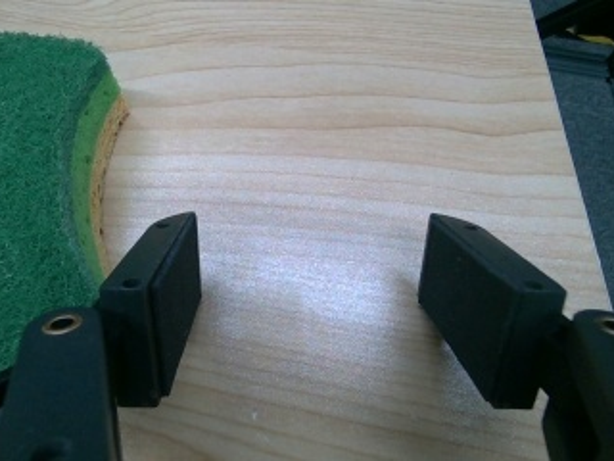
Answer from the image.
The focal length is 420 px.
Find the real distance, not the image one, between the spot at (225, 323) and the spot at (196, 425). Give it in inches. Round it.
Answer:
1 in
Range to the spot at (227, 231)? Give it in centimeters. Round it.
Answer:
12 cm
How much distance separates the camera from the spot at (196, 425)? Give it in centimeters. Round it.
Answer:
9 cm
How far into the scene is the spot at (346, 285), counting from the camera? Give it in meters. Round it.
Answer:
0.11 m
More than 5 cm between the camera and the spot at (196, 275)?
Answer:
yes
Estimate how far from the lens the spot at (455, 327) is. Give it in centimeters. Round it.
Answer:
8 cm
